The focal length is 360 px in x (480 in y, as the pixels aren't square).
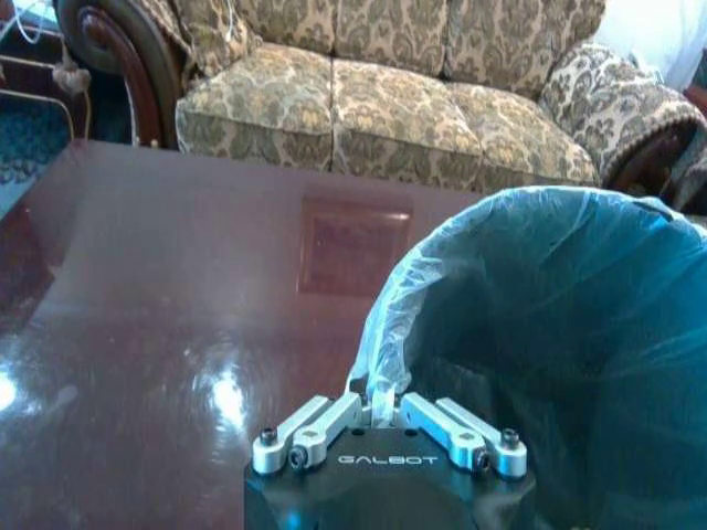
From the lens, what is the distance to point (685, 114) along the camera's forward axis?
1270mm

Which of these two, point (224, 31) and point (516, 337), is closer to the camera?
point (516, 337)

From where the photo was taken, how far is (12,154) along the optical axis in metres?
1.373

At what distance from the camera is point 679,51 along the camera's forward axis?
2.107 metres

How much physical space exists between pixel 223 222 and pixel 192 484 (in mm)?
400

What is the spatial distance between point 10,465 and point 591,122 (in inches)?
71.67

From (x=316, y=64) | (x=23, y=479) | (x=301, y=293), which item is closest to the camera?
(x=23, y=479)

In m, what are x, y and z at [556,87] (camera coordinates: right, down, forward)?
(0.926, -0.634, 1.685)

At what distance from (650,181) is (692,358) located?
1558 millimetres

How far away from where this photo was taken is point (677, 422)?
0.232 m

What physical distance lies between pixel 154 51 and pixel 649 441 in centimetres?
130.7

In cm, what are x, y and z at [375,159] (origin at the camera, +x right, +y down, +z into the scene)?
(5.1, -27.8, 123.8)

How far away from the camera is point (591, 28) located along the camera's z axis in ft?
5.515

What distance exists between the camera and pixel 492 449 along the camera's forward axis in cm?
13.1

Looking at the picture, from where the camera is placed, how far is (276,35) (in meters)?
1.531

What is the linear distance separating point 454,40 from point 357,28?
450mm

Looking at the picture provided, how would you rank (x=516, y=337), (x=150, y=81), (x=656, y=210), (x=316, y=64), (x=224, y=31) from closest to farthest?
(x=656, y=210) < (x=516, y=337) < (x=150, y=81) < (x=224, y=31) < (x=316, y=64)

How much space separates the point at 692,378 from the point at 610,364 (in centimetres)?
4.4

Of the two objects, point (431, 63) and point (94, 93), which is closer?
point (94, 93)

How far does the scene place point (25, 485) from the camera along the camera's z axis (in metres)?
0.361

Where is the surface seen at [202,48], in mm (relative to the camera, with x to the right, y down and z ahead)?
(-529, -549, 1190)

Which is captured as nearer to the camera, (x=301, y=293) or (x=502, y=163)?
(x=301, y=293)

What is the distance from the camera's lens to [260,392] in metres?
0.475
